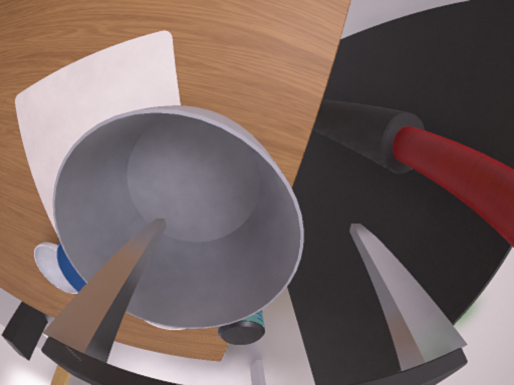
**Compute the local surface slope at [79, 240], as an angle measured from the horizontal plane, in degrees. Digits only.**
89

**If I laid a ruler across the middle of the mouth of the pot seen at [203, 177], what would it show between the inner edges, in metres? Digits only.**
0.199

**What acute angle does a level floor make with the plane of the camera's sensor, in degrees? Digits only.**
25

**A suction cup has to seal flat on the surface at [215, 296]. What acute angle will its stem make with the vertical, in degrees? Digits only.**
88

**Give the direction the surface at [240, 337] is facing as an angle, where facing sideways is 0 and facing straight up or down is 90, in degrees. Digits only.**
90

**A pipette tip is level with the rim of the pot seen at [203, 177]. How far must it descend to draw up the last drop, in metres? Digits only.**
0.132

